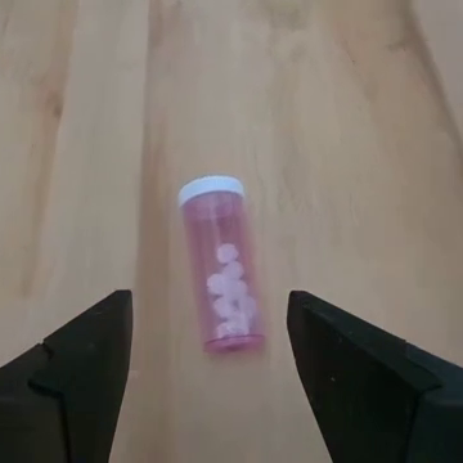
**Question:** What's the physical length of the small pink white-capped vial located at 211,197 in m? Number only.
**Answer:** 0.065

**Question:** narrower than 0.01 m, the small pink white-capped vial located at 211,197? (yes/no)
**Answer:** no

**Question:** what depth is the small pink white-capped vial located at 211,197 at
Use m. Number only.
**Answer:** 0.161

